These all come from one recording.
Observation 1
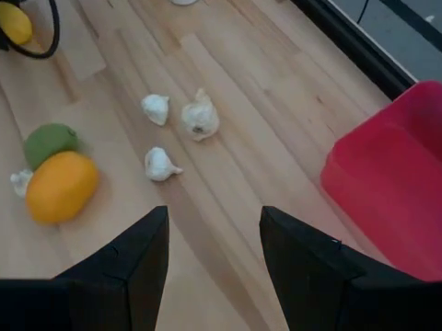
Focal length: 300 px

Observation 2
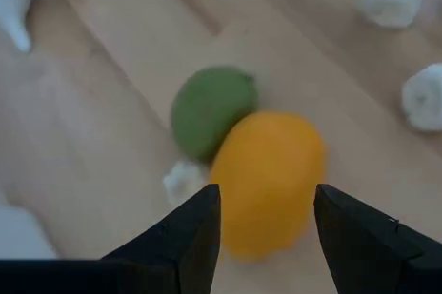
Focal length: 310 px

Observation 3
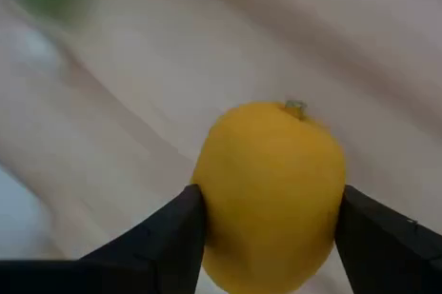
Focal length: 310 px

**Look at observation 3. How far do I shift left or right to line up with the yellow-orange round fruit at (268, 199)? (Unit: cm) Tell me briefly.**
0.3 cm to the left or so.

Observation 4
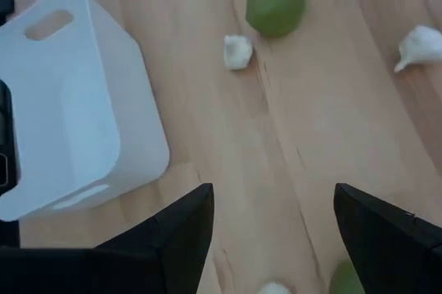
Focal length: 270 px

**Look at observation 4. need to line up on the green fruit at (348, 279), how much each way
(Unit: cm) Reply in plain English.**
Needs 5.8 cm to the right and 9.8 cm down to point at the green fruit at (348, 279).

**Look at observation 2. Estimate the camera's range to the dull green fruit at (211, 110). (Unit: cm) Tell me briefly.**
It's roughly 17.3 cm from the lens.

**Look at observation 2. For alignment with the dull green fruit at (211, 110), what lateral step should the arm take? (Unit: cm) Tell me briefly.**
It's 2.8 cm to the left.

